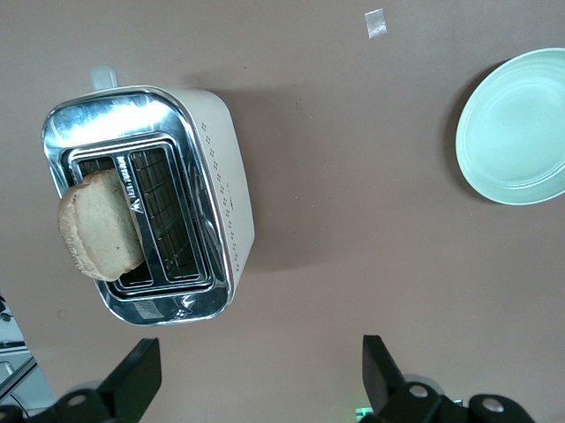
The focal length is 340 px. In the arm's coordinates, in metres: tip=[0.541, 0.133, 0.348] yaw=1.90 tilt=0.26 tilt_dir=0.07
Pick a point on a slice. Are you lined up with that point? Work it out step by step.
Slice: pixel (97, 228)
Where the gripper would land: (294, 174)
Gap right in the picture ~ -0.176 m
Gap up in the picture ~ -0.002 m
Picture right, in the arm's axes = (cos(yaw), sin(yaw)) = (cos(1.90), sin(1.90)) = (-0.323, 0.946)
Picture up, in the arm's axes = (-sin(yaw), cos(yaw)) = (-0.946, -0.323)
Move = gap right * picture right + gap up * picture up = -0.176 * (-0.323, 0.946) + (-0.002) * (-0.946, -0.323) = (0.059, -0.166) m
Target = tip + move = (0.541, 0.133) + (0.059, -0.166) = (0.600, -0.033) m
Distance to move = sqrt(0.059**2 + (-0.166)**2) = 0.176 m
Lined up (within 0.02 m)? 0.176 >= 0.02, so no
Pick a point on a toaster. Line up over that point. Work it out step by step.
Toaster: pixel (169, 141)
Where the gripper would land: (294, 174)
Gap right in the picture ~ -0.105 m
Gap up in the picture ~ 0.075 m
Picture right, in the arm's axes = (cos(yaw), sin(yaw)) = (cos(1.90), sin(1.90)) = (-0.323, 0.946)
Picture up, in the arm's axes = (-sin(yaw), cos(yaw)) = (-0.946, -0.323)
Move = gap right * picture right + gap up * picture up = -0.105 * (-0.323, 0.946) + 0.075 * (-0.946, -0.323) = (-0.037, -0.124) m
Target = tip + move = (0.541, 0.133) + (-0.037, -0.124) = (0.504, 0.009) m
Distance to move = sqrt((-0.037)**2 + (-0.124)**2) = 0.129 m
Lined up to begin with (within 0.02 m)? 0.129 >= 0.02, so no
